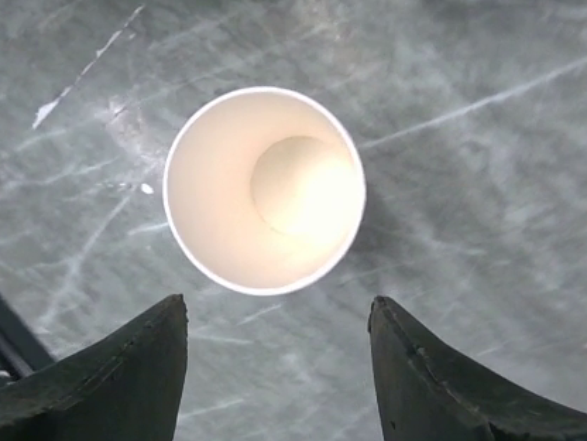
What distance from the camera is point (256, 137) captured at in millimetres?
308

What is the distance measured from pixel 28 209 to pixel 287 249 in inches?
7.45

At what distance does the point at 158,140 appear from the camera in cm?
35.9

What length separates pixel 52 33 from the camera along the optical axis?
36.6 cm

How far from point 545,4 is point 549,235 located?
0.130m

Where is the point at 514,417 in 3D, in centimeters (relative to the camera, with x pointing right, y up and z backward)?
(2.8, -2.5, -7.0)

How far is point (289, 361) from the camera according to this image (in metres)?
0.356

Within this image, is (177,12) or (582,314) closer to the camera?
(582,314)

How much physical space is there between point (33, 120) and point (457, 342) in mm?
311

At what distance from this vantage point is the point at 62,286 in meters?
0.380

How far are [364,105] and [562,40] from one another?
116 millimetres

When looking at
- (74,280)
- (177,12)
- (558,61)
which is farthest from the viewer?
(74,280)

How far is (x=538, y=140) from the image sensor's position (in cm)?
32.0

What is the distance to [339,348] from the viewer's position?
350mm

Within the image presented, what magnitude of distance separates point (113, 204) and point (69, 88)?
3.18 inches

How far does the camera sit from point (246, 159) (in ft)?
1.051

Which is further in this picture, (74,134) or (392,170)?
(74,134)

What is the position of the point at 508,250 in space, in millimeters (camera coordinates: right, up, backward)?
(128, -18, -328)

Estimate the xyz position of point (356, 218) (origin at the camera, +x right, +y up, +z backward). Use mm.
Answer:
(26, 1, -232)

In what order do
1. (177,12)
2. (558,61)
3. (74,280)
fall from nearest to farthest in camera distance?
(558,61) → (177,12) → (74,280)

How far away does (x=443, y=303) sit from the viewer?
1.104 feet

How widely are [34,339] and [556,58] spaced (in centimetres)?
38.2
